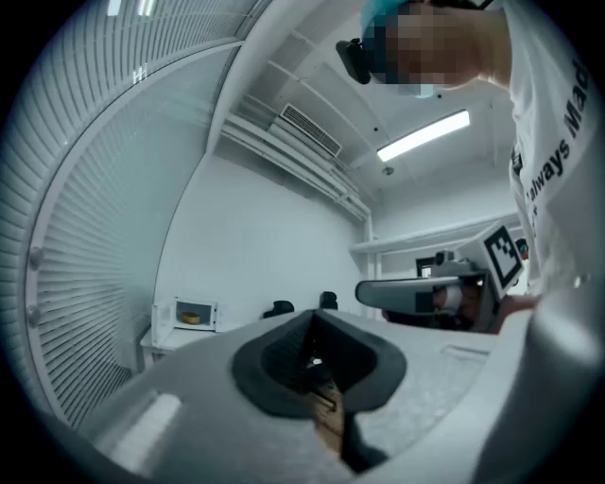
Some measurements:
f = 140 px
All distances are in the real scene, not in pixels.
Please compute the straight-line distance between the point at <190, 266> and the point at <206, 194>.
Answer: 2.9 feet
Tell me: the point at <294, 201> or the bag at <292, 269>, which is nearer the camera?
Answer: No bag in view, so I can't say.
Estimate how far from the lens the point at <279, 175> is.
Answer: 7.6 feet
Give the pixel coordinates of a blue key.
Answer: I don't see any blue key in this image.
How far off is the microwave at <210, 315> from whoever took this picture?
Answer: 3.8 feet
